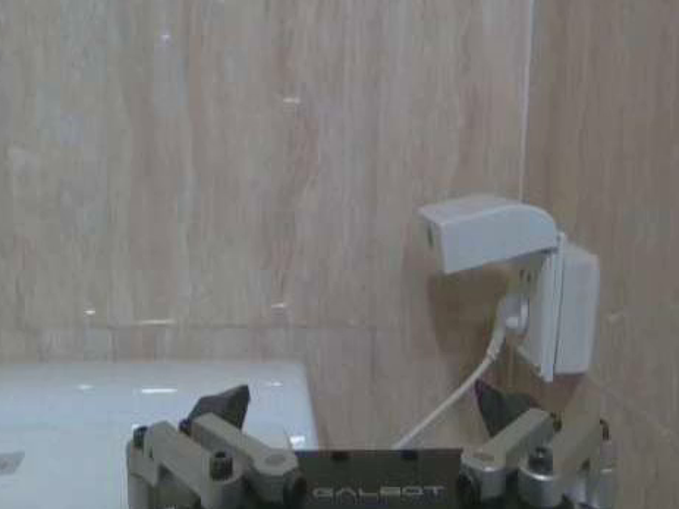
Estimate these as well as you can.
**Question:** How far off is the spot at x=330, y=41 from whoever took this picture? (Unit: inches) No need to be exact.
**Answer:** 20in

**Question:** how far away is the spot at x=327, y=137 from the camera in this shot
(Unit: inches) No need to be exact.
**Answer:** 20in

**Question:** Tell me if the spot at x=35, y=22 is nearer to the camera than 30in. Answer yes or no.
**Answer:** Yes

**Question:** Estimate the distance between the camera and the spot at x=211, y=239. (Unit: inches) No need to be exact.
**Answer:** 21in

